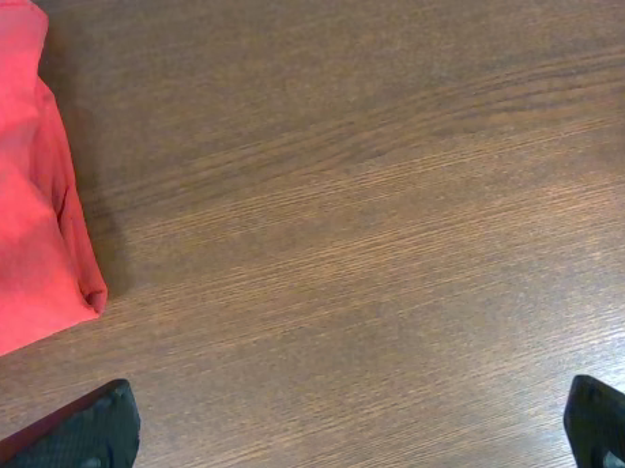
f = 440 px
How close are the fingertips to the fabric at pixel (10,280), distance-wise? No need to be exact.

26 cm

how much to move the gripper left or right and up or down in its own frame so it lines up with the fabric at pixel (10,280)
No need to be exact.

left 20 cm / down 6 cm

